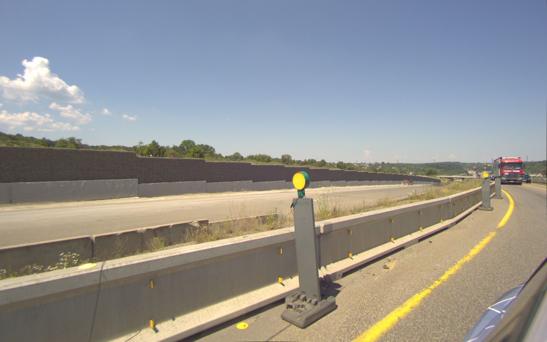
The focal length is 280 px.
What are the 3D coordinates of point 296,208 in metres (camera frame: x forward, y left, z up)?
(21.77, -2.04, -2.99)

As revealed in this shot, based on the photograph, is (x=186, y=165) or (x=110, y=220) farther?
(x=186, y=165)

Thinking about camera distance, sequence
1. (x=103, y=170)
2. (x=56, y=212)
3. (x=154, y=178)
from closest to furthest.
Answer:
(x=56, y=212) → (x=103, y=170) → (x=154, y=178)

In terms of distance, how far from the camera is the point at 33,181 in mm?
25365

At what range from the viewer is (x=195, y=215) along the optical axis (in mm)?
17670

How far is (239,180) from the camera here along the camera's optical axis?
45.8 m

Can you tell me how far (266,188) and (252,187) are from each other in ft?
12.0

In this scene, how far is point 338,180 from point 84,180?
5996 cm

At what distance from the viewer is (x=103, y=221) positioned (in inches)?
595

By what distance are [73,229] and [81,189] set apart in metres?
18.3

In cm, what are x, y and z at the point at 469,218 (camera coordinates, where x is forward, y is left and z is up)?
(905, -641, -157)

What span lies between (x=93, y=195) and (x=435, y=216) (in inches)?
1228

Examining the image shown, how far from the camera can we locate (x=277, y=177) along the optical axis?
5456 centimetres

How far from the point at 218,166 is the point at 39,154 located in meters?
21.5

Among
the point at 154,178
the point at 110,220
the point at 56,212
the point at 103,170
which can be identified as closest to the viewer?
the point at 110,220

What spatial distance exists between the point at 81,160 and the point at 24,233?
18.9 meters

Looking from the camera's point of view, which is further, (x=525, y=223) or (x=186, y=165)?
(x=186, y=165)

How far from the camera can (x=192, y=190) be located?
126 ft

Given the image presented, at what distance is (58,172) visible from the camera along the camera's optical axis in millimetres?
26847

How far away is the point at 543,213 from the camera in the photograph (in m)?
10.4

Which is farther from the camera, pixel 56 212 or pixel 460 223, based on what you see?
pixel 56 212

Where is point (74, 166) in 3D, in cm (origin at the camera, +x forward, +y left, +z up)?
(2786, 1924, 12)

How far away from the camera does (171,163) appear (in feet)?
119
